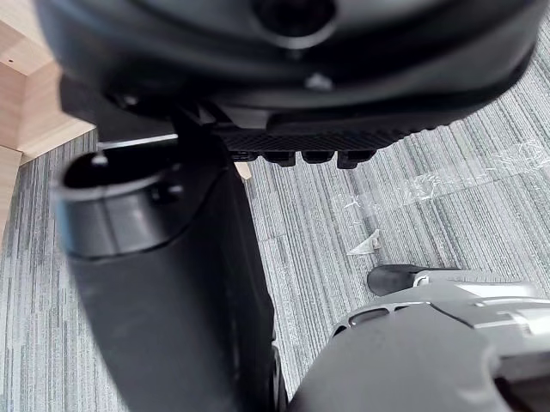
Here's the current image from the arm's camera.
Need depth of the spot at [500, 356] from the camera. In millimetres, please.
69 mm, roughly.

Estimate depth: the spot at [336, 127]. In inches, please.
2.7 in, roughly.

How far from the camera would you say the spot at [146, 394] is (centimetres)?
5.0 cm, roughly.

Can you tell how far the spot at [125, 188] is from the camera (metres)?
It's 0.043 m away.

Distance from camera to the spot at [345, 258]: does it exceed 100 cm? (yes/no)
no

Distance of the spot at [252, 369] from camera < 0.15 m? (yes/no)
yes

